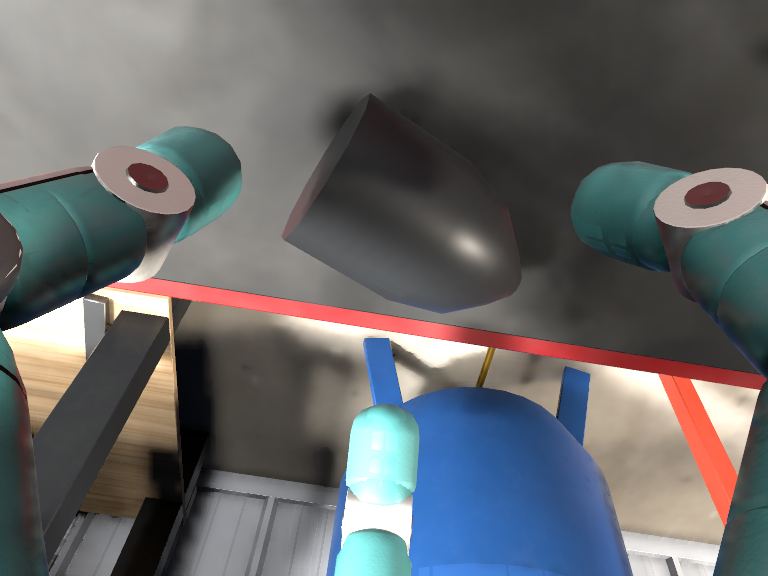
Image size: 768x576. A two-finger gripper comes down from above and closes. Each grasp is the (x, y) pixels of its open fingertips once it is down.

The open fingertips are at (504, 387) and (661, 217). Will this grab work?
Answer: No

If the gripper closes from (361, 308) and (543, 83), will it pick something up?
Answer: Yes

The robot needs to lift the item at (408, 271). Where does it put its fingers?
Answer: [[358, 290], [432, 24]]

